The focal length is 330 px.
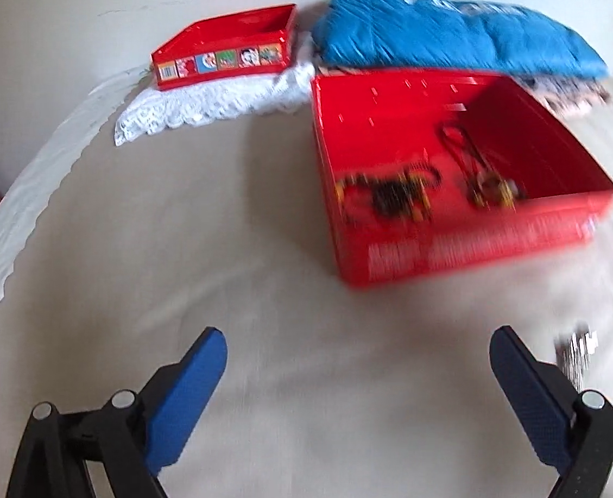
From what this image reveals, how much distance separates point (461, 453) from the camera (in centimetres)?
16.0

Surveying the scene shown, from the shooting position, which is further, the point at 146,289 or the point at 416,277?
the point at 146,289

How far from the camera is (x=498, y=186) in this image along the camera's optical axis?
27.9 centimetres

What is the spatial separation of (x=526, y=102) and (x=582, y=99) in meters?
0.214

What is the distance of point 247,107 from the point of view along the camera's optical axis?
41.3 cm

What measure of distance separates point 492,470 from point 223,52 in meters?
0.568

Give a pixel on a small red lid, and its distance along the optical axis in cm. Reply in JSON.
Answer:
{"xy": [227, 41], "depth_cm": 42.1}

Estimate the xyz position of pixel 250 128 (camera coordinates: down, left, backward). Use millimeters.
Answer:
(-148, 74, -395)

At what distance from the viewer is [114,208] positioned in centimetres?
33.6

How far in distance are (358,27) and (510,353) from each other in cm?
44.2

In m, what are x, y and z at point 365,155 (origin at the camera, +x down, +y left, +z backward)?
(-0.099, -0.060, -0.339)

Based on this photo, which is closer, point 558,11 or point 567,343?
point 567,343

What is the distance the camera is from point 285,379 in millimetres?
207

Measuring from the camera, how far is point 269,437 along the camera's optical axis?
18.4cm

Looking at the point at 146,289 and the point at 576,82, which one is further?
the point at 576,82

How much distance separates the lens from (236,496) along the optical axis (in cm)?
16.1

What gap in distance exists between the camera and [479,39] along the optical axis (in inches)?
13.87

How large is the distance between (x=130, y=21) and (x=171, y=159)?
52.1cm
